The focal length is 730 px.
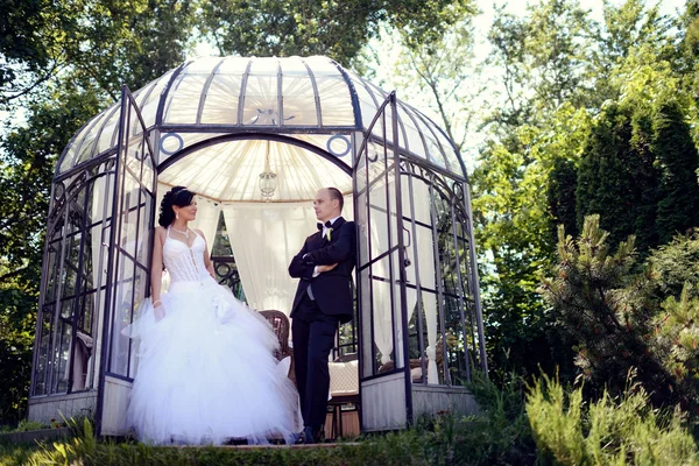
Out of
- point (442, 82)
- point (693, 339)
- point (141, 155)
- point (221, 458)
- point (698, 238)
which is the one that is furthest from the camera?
point (442, 82)

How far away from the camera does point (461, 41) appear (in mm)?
20906

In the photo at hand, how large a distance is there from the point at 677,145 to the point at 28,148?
29.0ft

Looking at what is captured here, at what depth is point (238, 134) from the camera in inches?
256

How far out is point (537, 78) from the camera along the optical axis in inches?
802

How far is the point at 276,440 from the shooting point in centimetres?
534

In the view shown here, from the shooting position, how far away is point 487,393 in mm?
4879

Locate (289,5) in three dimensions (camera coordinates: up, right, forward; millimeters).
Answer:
(4797, -1264, 15438)

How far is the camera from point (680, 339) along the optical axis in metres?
4.98

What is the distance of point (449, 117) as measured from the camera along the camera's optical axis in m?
21.3

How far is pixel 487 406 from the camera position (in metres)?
4.85

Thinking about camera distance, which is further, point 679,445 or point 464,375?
point 464,375

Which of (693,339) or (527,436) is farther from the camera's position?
(693,339)

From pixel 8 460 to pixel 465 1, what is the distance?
45.9 feet

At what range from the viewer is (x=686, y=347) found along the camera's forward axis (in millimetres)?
4914

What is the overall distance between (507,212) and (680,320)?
10.6 m

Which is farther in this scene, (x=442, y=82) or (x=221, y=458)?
(x=442, y=82)

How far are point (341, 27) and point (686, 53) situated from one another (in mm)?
6812

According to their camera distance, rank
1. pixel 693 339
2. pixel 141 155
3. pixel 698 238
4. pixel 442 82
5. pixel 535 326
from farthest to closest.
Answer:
1. pixel 442 82
2. pixel 535 326
3. pixel 698 238
4. pixel 141 155
5. pixel 693 339

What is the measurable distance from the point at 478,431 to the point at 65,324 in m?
4.32

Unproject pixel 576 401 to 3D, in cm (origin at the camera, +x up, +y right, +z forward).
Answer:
(-93, 125, 405)

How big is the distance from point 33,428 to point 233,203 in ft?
13.8

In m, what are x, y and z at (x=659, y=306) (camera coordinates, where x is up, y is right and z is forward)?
(-0.62, 2.61, 6.16)
